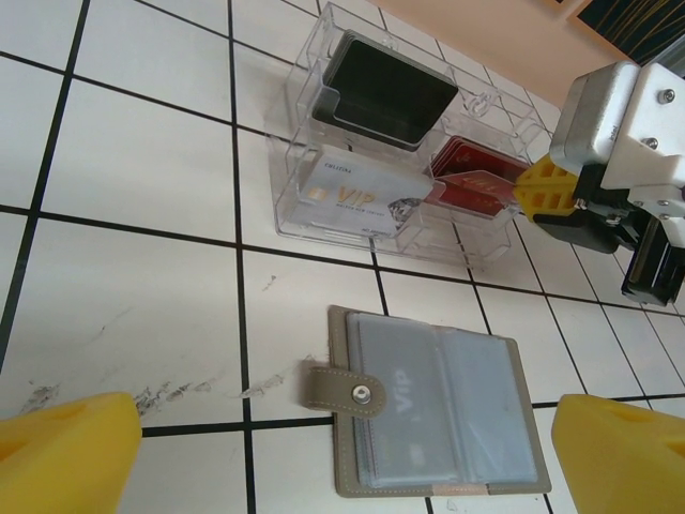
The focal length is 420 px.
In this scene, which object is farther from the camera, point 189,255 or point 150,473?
point 189,255

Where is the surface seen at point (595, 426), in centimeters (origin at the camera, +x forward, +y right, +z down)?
(7.9, 4.8, 3.2)

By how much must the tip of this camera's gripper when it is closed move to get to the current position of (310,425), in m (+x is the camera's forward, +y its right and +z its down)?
(0.121, -0.016, 0.050)

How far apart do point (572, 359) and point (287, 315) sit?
0.273 meters

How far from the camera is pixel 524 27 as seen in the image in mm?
632

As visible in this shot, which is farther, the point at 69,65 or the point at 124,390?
the point at 69,65

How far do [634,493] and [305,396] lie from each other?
0.169m

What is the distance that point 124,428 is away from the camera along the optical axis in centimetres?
8.9

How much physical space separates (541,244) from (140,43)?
405 mm

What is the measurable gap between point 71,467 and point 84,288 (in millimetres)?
139

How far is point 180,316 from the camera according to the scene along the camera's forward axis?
0.208m

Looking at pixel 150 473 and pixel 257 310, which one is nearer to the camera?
pixel 150 473

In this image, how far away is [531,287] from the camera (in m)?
0.393

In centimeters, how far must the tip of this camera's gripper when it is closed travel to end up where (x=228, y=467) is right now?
11.9

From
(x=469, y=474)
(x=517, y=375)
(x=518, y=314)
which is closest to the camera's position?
(x=469, y=474)

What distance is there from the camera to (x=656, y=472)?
6.5 cm

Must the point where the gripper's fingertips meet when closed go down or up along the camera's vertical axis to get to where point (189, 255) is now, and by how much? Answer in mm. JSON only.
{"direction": "up", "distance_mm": 36}

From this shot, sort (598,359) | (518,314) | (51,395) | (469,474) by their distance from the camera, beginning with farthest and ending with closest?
(598,359)
(518,314)
(469,474)
(51,395)

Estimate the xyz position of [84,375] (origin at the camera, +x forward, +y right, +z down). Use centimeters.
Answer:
(17.4, -10.6, 4.8)

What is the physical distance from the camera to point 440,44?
0.592 m

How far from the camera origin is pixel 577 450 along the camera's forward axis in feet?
0.280

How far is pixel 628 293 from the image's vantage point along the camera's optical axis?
8.43 inches

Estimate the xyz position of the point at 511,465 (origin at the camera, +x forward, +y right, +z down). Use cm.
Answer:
(25.9, 10.5, 12.7)

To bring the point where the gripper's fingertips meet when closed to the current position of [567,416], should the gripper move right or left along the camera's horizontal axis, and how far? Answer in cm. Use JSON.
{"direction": "right", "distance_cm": 4.7}

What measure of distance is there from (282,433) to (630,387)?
0.362m

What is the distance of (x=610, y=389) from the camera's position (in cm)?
37.7

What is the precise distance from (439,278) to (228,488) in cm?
21.0
